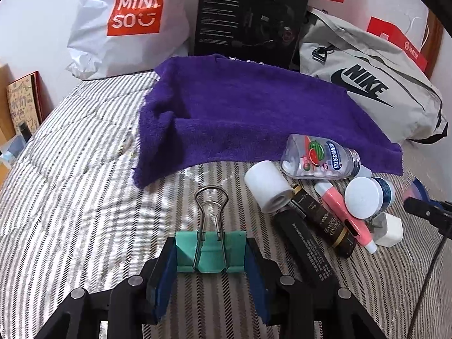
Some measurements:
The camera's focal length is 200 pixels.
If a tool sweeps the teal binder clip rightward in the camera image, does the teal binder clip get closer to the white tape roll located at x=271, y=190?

Yes.

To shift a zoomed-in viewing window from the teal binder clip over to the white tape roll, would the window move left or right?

Right.

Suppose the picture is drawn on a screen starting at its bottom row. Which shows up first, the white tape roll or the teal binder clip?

The teal binder clip.

